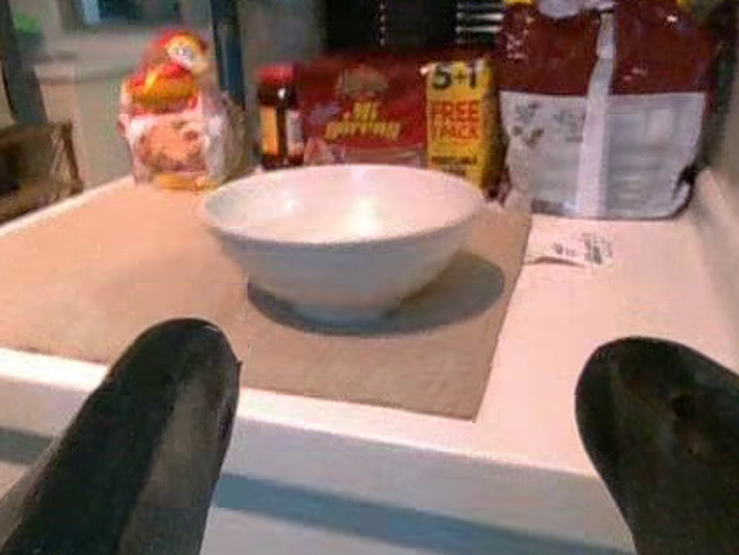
Relative to the camera, the spot at pixel column 106, row 434 sits at a depth of 6.9 centimeters.
The estimated distance from the spot at pixel column 136, row 306 to the spot at pixel column 327, row 108 is 28.9 centimeters.
From the lens, the spot at pixel column 358, row 202 is about 48.0 centimeters away.
Seen from the camera, the spot at pixel column 518, row 100 lies at a depth of 57.4 centimeters.
Relative to the camera, the spot at pixel column 157, row 418 sits at a depth of 7.1 centimeters.
In this image, the depth of the spot at pixel column 192, row 443 is roughly 8.0 centimeters.
